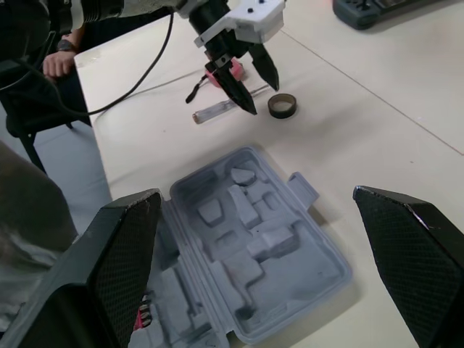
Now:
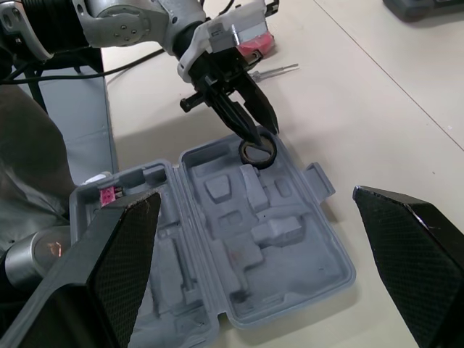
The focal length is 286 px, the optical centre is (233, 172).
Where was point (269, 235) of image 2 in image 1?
[264, 249]
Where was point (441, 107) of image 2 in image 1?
[406, 100]
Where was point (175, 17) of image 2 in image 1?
moved
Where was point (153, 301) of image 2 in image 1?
[163, 331]
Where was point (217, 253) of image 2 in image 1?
[218, 274]
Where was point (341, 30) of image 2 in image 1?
[303, 47]
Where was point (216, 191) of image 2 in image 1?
[209, 215]
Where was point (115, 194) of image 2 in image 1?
hidden
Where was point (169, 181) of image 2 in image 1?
[163, 215]
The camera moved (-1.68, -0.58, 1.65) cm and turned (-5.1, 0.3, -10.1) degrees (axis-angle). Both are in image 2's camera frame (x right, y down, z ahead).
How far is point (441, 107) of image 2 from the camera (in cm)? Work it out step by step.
In image 1: (406, 100)
Lens distortion: small
Without the rotation = (406, 100) rotated by (5.1, -0.3, 10.1) degrees = (420, 105)
Shift in x = 420 - 441 = -21 px
Pixels from centre = 420 - 233 = 187 px
Depth = (focal length · move right - pixels from centre · move ahead) / shift = (286 · (-1.68) - 187 · 1.65) / (-21) = (-480.48 - 308.55) / (-21) = -789.03 / (-21) = 37.6 cm
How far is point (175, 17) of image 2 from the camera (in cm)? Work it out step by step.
In image 1: it moved, so can't triangulate
Estimated depth ≈ 28.3 cm
